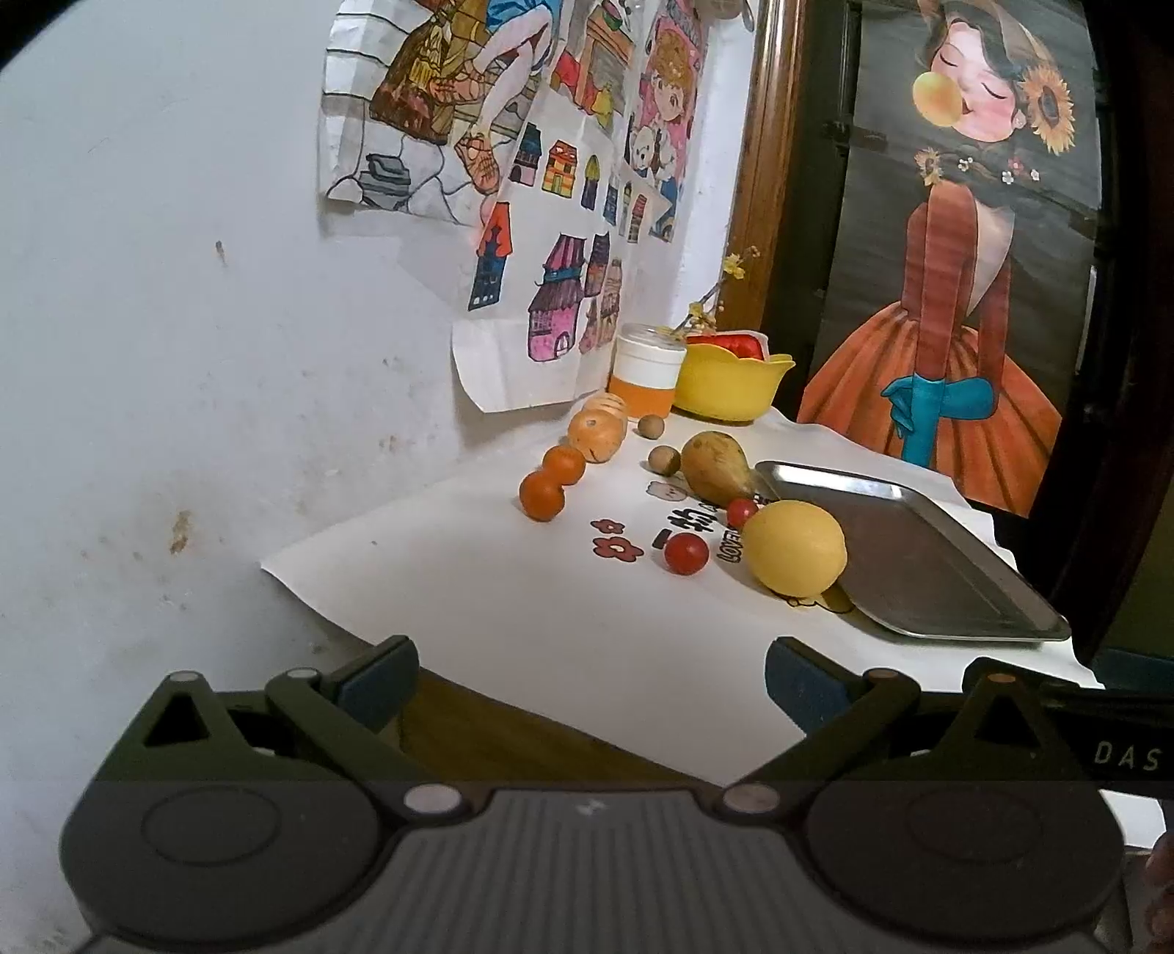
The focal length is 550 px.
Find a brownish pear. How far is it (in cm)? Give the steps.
Location: (716, 467)
Opposite edges: (687, 481), (745, 457)
Size in pixels = √((745 − 687)² + (481 − 457)²) = 63 px
Actual size ≈ 5.0 cm
Distance from the camera = focal length × actual size ÷ size in pixels = 550 × 5.0 ÷ 63 = 43.7 cm
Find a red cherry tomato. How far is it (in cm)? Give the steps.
Location: (687, 552)
Opposite edges: (663, 554), (709, 554)
Size in pixels = 709 − 663 = 46 px
Actual size ≈ 2.7 cm
Distance from the camera = focal length × actual size ÷ size in pixels = 550 × 2.7 ÷ 46 = 32.3 cm
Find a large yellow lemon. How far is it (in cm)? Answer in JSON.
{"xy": [797, 547], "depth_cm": 28.6}
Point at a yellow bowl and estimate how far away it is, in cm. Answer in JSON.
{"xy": [731, 386], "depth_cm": 66.1}
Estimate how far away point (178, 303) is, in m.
0.158
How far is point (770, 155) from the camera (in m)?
0.701
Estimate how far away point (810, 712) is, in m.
0.110
